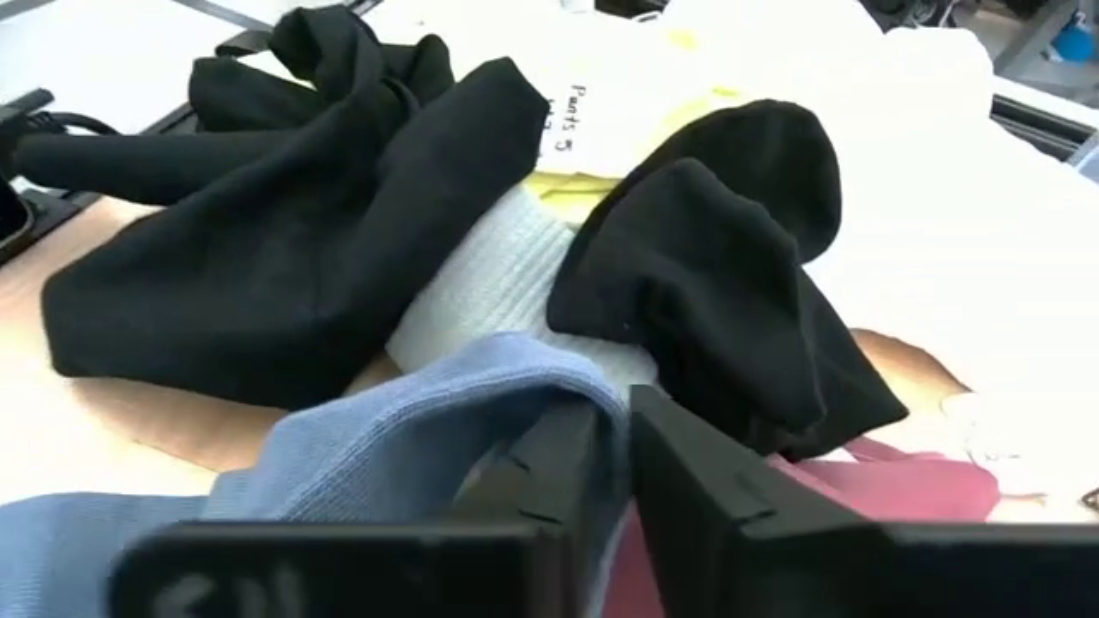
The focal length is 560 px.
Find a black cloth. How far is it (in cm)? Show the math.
Pixel: (234, 302)
Edge pixels: (48, 334), (538, 95)
Size in pixels = √((538 − 48)² + (334 − 95)²) = 545 px
True size ≈ 17.6 cm
Distance = focal length × true size / size in pixels = 560 × 17.6 / 545 = 18.1 cm
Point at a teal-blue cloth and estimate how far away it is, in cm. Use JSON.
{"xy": [368, 457], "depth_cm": 9.7}
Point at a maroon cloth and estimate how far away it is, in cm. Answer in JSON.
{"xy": [895, 486], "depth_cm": 17.1}
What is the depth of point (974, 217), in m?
0.305
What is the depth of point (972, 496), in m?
0.166
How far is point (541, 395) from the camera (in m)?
0.098
